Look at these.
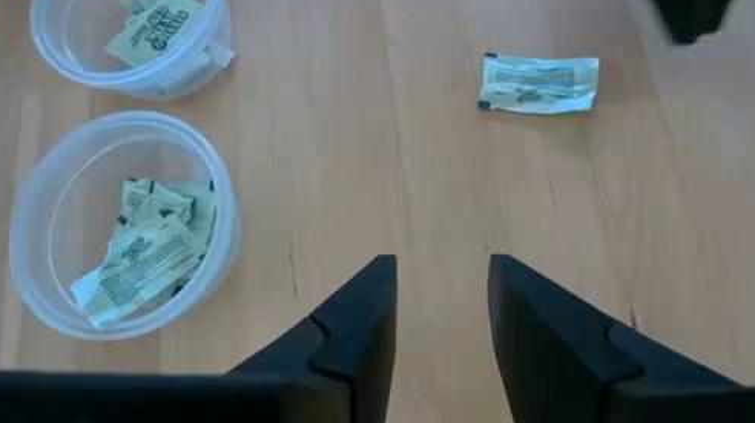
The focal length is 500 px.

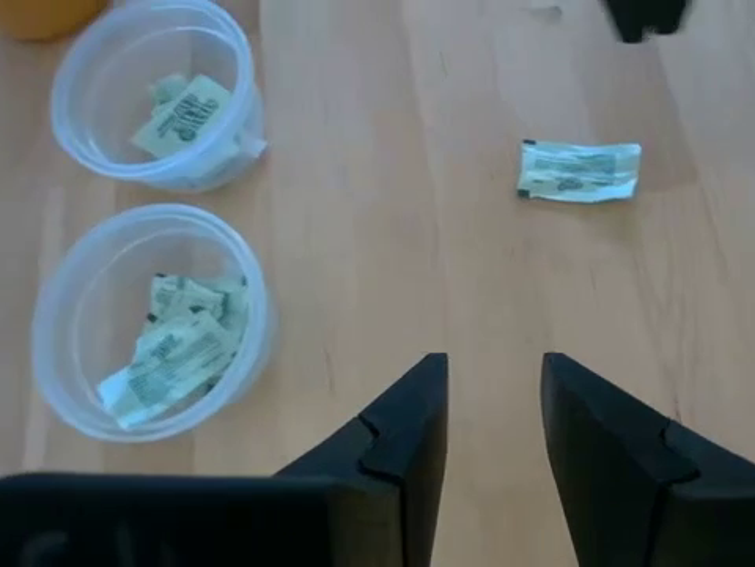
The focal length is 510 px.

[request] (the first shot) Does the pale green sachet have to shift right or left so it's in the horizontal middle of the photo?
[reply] Left
